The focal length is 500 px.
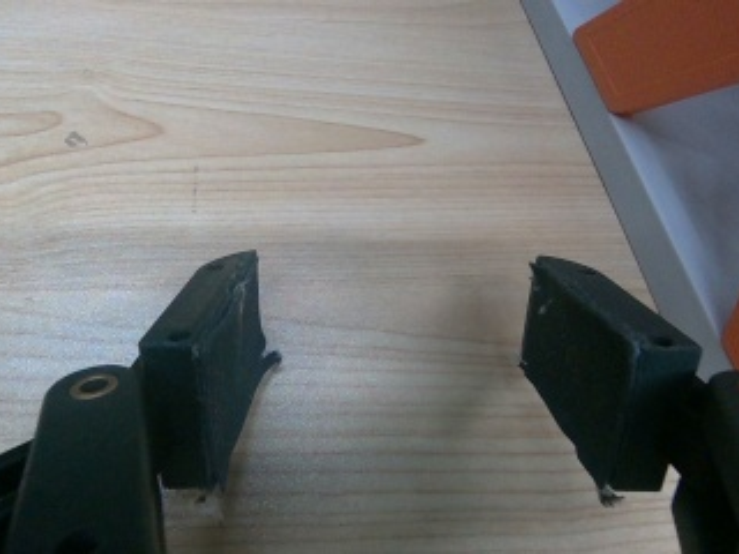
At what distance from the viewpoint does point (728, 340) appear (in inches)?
4.44

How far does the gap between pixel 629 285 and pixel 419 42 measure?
0.10 m

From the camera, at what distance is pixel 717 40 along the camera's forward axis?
4.62 inches

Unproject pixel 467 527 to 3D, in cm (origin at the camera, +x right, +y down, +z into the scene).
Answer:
(1.9, 4.8, 9.7)

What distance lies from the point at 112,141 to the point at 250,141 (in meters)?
0.04

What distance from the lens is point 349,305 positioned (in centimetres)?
11.6

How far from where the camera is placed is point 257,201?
0.415 feet

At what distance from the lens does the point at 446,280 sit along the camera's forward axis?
12.5cm

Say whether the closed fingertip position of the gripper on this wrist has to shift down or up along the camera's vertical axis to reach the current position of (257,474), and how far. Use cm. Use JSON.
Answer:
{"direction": "down", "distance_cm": 3.0}

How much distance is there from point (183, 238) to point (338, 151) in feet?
0.16

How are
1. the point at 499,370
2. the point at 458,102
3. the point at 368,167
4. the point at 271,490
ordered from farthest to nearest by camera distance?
the point at 458,102, the point at 368,167, the point at 499,370, the point at 271,490

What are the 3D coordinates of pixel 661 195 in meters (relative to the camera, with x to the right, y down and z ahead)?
(0.078, -0.022, 0.137)

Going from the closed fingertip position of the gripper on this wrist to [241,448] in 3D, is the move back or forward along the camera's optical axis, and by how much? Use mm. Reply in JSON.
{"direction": "back", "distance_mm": 17}

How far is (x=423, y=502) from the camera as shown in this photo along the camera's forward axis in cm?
9.8

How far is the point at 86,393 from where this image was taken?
0.06 metres

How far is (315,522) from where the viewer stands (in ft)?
0.30

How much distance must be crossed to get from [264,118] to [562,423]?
4.28 inches

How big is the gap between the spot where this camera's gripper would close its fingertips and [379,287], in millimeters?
9

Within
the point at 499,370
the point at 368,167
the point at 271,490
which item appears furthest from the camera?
the point at 368,167

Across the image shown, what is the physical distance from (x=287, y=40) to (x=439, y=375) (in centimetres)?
11.7

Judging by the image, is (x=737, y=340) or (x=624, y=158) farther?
(x=624, y=158)

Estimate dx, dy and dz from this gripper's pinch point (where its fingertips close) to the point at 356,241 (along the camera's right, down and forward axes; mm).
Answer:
(-8, -17, 12)

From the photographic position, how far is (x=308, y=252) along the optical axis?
0.12m

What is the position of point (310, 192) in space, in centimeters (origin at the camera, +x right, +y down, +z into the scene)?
(-1.6, -2.2, 13.1)

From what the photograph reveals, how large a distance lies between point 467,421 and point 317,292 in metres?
0.04

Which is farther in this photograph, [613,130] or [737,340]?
[613,130]

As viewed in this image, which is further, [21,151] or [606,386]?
[21,151]
